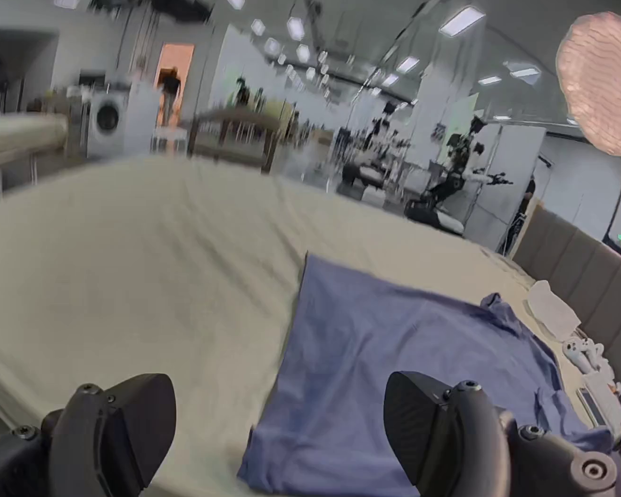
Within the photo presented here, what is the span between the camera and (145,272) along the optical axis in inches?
14.27

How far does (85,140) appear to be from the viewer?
7.228 ft

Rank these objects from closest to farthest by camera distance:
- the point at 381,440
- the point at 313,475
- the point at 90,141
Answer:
the point at 313,475, the point at 381,440, the point at 90,141

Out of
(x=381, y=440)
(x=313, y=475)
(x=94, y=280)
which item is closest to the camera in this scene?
(x=313, y=475)

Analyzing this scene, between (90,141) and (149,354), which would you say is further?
(90,141)

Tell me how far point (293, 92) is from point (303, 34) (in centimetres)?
192.3

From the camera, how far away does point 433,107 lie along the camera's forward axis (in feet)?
17.607

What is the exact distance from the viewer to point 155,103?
242.6 centimetres

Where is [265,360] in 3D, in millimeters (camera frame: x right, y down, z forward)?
(-52, 135, 300)

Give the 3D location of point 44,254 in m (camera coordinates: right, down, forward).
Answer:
(-0.442, 0.008, 0.296)

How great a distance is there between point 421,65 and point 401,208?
204.61 inches

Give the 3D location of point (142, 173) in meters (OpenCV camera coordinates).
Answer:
(-0.564, -0.259, 0.763)

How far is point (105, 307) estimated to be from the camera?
0.275m

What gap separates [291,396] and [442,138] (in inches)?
262.89

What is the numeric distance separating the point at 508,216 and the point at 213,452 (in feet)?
11.363

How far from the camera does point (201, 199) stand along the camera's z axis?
0.684 m

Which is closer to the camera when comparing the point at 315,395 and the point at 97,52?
the point at 315,395

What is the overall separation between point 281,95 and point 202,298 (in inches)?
326.56

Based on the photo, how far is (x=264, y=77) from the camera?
6.972 m

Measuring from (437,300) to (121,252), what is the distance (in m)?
0.652

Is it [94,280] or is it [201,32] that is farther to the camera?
[201,32]

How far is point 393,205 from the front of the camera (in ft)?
12.973

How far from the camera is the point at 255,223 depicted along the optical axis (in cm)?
64.8
